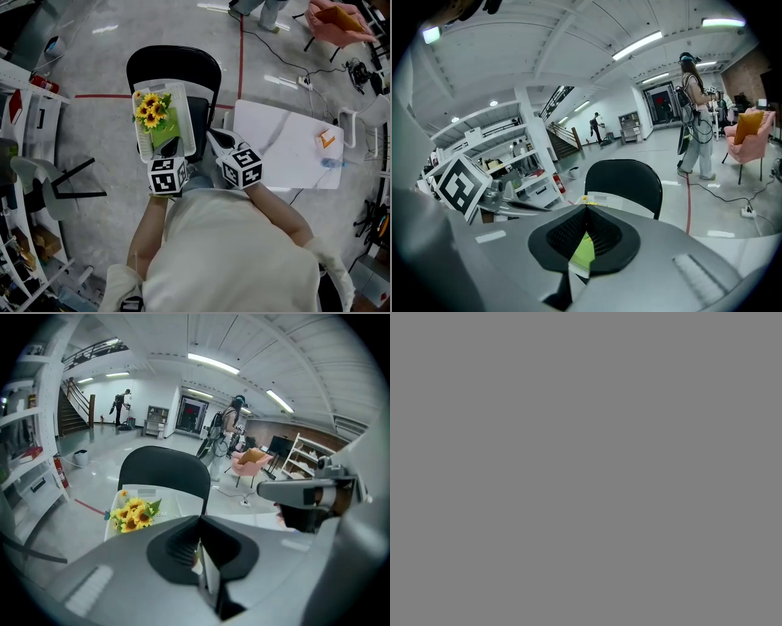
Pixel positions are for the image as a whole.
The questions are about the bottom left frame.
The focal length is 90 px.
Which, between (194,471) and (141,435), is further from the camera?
(141,435)

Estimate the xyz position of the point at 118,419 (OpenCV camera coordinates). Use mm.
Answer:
(-3076, -1938, 2635)

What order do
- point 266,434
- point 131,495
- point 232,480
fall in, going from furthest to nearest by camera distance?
point 266,434
point 232,480
point 131,495

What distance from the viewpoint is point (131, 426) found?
10.111ft

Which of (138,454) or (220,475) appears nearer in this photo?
(138,454)

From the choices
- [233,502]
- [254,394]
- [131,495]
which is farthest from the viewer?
[254,394]

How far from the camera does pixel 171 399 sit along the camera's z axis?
307.8 cm

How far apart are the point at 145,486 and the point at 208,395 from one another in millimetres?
4857

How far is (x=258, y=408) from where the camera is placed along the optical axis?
3.86m

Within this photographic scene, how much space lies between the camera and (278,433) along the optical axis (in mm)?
3368

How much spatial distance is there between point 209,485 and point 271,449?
4388mm

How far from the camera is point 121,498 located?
0.30m

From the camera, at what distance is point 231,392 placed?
3.28 meters

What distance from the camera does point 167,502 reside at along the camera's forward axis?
1.412ft

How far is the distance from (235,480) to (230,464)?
1013 millimetres

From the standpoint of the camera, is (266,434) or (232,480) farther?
(266,434)

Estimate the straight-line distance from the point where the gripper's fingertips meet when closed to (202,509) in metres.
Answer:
0.36

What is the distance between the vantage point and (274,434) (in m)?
3.61

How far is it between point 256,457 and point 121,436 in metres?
3.38

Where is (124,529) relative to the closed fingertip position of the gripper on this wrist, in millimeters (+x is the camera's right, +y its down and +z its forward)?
(-253, 147, 116)

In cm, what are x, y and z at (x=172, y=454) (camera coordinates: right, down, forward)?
(-11.5, -7.0, 40.9)

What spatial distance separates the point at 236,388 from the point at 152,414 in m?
3.56

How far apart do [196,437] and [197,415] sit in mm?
1509

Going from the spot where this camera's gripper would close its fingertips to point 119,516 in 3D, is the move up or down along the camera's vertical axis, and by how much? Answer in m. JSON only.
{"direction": "down", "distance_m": 0.111}

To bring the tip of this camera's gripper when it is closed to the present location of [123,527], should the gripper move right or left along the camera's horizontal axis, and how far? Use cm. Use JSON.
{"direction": "left", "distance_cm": 25.5}

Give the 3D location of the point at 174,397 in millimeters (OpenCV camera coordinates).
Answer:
(-970, -3095, 3262)

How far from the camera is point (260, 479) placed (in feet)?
8.77
